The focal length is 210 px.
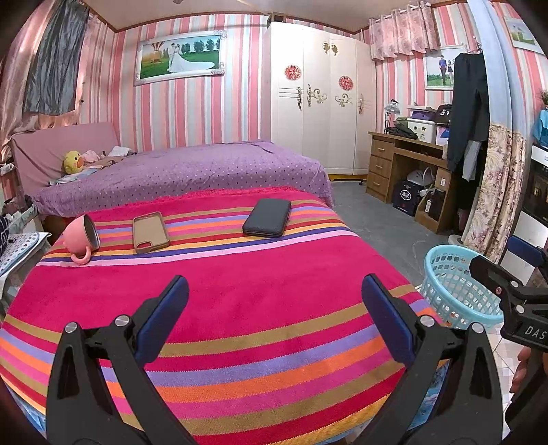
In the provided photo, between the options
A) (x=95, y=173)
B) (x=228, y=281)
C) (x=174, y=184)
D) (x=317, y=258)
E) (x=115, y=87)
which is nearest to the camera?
(x=228, y=281)

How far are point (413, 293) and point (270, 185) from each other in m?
0.975

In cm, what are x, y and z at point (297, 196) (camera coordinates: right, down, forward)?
(6.3, -5.9, 57.2)

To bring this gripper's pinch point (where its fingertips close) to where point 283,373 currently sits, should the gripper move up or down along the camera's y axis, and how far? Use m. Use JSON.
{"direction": "down", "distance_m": 0.114}

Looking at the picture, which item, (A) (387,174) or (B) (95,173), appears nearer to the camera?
(B) (95,173)

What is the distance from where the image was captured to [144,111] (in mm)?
2308

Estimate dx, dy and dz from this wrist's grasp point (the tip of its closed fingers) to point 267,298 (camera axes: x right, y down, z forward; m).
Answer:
(-0.008, 0.068, 0.125)

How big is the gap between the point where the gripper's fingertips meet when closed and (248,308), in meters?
0.135

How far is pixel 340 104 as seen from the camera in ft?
7.863

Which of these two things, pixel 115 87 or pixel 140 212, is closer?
pixel 140 212

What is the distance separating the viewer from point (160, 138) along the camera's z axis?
2.549m

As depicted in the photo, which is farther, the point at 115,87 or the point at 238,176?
the point at 115,87

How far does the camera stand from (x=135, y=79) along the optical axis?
2042mm

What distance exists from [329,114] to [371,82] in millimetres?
921

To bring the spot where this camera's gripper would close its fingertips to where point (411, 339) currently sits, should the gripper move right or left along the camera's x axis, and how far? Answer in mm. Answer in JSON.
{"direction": "right", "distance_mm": 51}

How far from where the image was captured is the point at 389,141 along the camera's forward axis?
73.57 inches

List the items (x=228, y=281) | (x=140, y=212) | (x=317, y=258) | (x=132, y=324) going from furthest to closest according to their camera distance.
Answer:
(x=140, y=212) → (x=317, y=258) → (x=228, y=281) → (x=132, y=324)

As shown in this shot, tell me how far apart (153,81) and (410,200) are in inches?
138.23

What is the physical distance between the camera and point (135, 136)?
2411mm

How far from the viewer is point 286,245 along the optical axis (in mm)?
371

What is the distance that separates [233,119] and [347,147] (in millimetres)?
1629

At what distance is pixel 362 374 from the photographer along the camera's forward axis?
154mm

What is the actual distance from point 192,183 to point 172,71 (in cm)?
239.2

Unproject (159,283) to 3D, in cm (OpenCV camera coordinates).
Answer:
(-16.6, 9.7, 26.7)

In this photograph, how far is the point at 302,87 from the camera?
2210 millimetres

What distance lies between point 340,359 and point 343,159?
284.9 cm

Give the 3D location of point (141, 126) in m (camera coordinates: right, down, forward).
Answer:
(-1.878, -1.297, 2.390)
